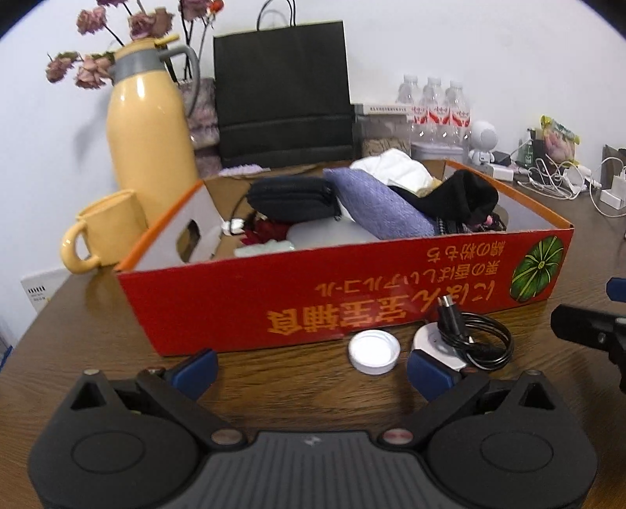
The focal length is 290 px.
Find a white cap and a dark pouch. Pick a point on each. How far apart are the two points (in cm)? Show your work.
White cap: pixel (374, 351), depth ≈ 16.7 cm
Dark pouch: pixel (294, 197), depth ≈ 20.9 cm
Gap in the image plane ≈ 11.5 cm
Depth gap = 20.9 − 16.7 = 4.2 cm
Distance = √(gap in the image plane² + depth gap²) = √(11.5² + 4.2²) = 12.2 cm
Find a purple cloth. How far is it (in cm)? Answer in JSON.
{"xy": [375, 209], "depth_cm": 20.6}
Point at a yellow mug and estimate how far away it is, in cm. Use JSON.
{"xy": [105, 234], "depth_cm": 30.0}
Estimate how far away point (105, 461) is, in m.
0.041
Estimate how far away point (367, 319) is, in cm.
17.8
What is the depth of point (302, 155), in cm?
52.4
